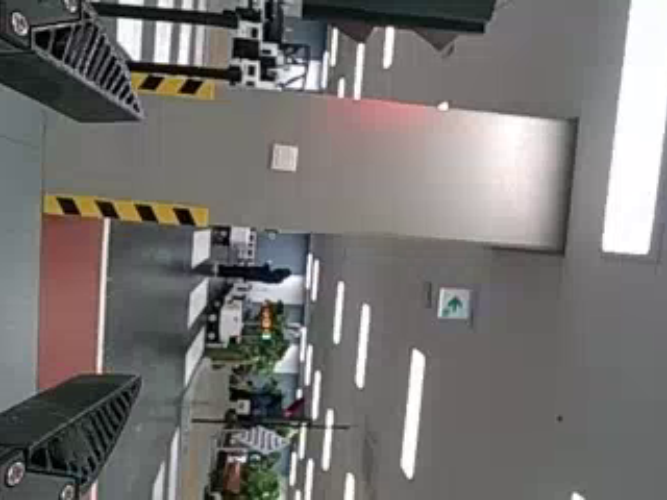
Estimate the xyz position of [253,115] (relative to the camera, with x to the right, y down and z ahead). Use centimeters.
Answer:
(-40.1, -66.9, 221.8)

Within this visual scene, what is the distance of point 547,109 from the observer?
107.23 inches

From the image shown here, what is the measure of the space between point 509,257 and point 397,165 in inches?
46.72

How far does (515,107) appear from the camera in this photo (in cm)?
307.7

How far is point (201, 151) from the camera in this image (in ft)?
7.184

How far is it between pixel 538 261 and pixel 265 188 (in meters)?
1.639

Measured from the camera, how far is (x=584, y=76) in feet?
7.932

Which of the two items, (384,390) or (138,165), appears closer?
(138,165)

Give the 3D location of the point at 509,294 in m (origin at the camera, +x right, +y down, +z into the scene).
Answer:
(1.135, 0.291, 2.987)

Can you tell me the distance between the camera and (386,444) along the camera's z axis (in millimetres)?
5280

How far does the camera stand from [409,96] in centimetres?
551.1

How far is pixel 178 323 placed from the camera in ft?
19.333

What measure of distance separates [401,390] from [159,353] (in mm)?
2705

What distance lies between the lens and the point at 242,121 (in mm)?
2212

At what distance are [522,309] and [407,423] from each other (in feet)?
7.574

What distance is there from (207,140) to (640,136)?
1.953 m

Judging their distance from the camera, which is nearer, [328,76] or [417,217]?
[417,217]

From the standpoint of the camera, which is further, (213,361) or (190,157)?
(213,361)

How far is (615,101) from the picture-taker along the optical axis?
2.187 m

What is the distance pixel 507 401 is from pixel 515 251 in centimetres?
95.3

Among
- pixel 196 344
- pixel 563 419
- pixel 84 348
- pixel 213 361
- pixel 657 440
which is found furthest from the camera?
pixel 213 361

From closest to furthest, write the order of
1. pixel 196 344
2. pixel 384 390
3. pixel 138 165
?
pixel 138 165
pixel 384 390
pixel 196 344

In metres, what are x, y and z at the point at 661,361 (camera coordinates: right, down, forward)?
(1.282, 0.438, 1.832)
